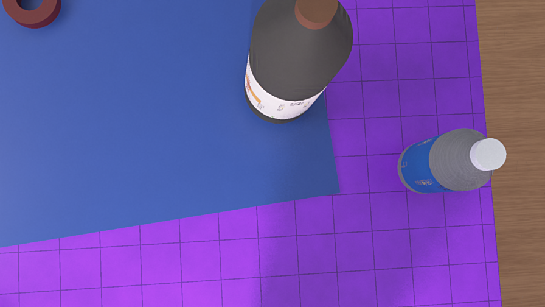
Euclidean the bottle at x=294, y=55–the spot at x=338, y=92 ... 27.9 centimeters
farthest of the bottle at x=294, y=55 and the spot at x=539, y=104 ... the spot at x=539, y=104
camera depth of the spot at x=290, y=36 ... 46.0 centimeters
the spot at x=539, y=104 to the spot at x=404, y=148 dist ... 106.5 centimeters
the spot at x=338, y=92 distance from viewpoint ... 74.3 centimeters
